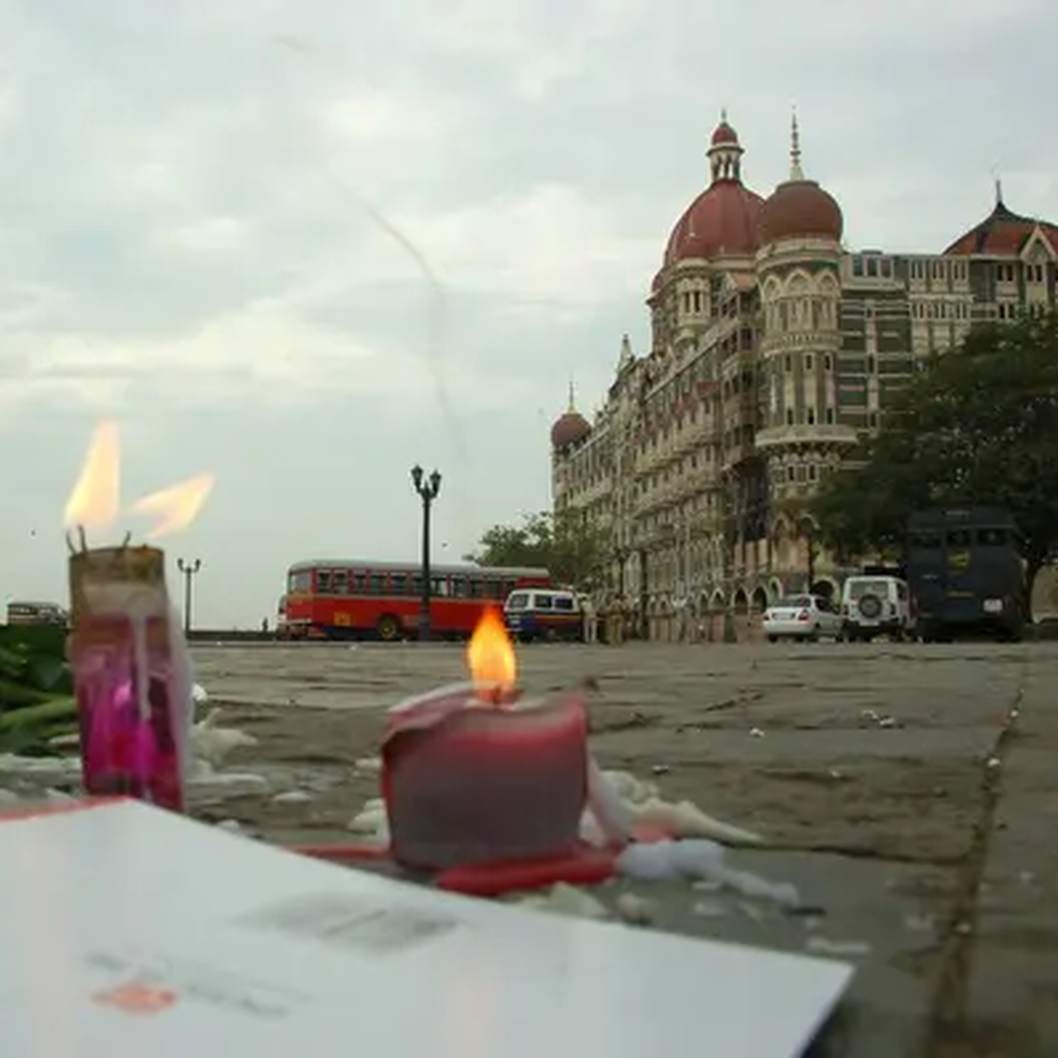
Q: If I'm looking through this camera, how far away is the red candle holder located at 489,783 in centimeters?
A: 72.0 centimeters
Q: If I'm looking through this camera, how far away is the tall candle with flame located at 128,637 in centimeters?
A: 72.5 centimeters
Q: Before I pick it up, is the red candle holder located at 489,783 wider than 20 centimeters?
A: no
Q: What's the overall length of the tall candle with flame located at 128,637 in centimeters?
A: 13.3 centimeters
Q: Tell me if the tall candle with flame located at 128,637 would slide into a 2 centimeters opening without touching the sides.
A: no
